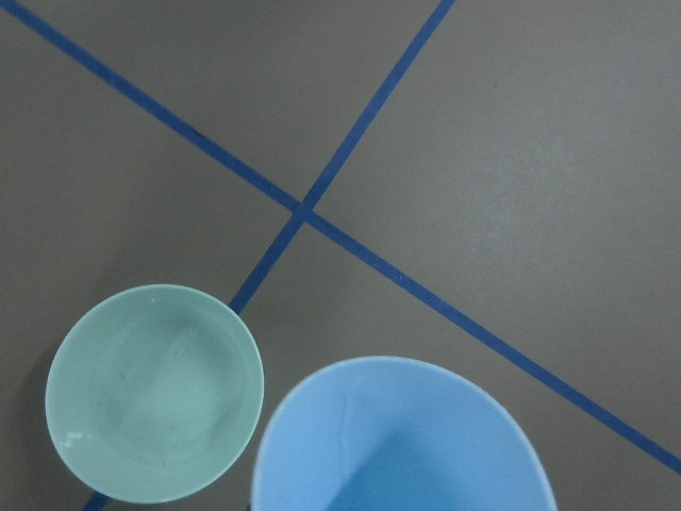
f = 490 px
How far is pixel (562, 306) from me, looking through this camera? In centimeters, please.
38.8 cm, roughly.
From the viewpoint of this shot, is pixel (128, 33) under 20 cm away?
Nope
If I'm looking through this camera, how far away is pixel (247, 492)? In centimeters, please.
It's roughly 31.9 cm from the lens.
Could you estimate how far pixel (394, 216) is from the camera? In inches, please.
Roughly 14.9 in.
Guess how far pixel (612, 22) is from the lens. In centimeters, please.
I'd say 45.3 cm.
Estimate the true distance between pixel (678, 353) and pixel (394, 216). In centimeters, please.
I get 25.9 cm.
